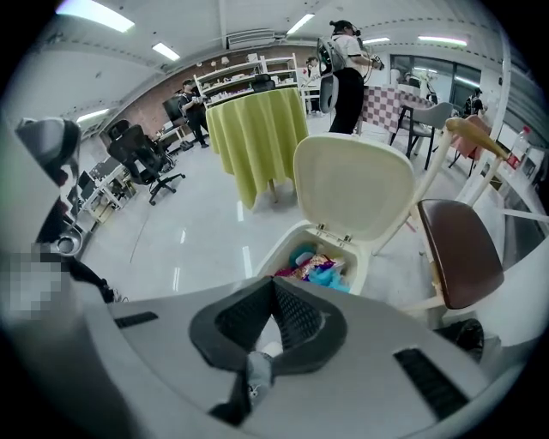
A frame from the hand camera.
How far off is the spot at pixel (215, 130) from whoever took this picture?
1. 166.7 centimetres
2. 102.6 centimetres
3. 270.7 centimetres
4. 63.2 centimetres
4.
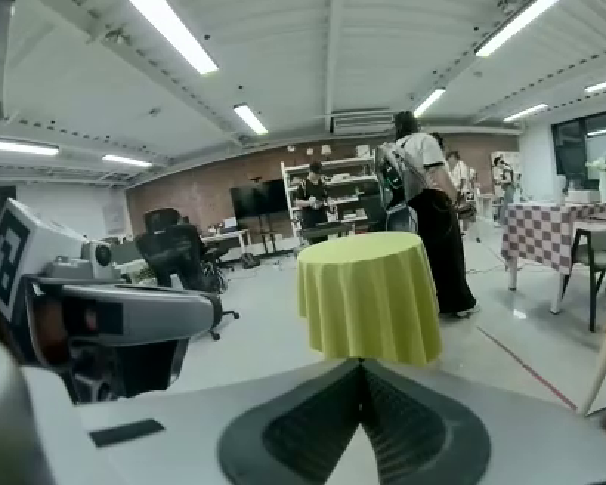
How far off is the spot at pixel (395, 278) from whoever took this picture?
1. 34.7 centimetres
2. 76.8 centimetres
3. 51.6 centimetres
2.
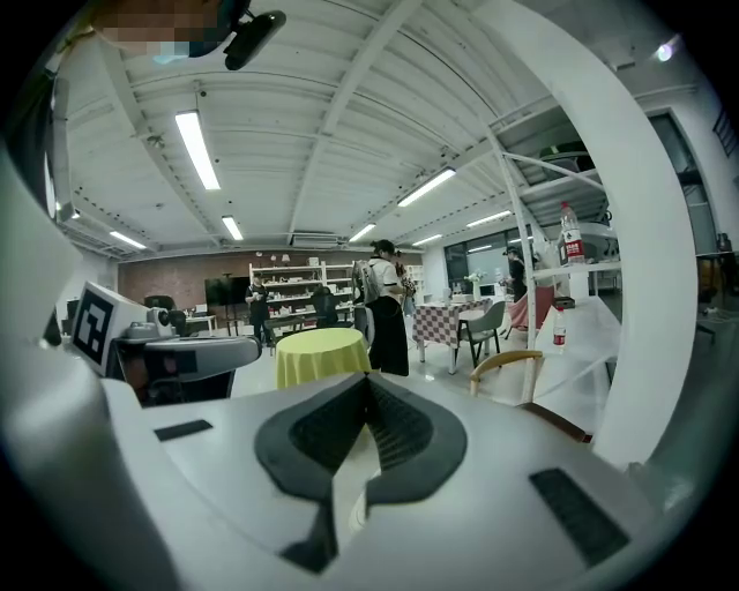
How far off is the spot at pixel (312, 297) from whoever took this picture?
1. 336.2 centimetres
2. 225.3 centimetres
1.
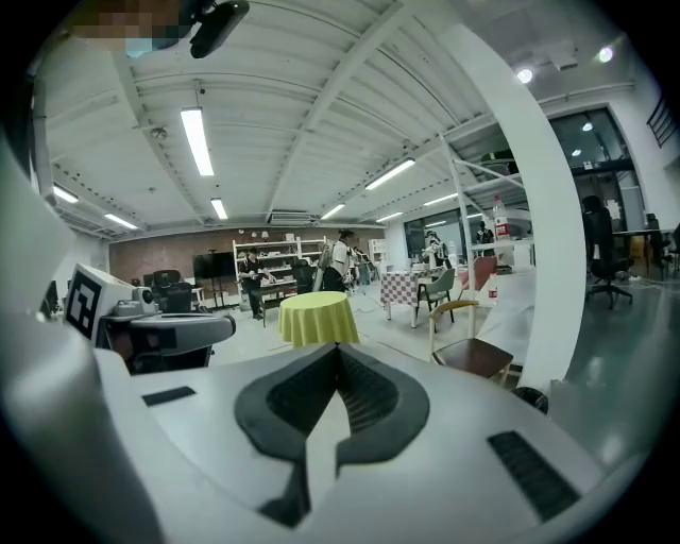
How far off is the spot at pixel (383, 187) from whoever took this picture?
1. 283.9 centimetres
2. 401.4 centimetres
2.
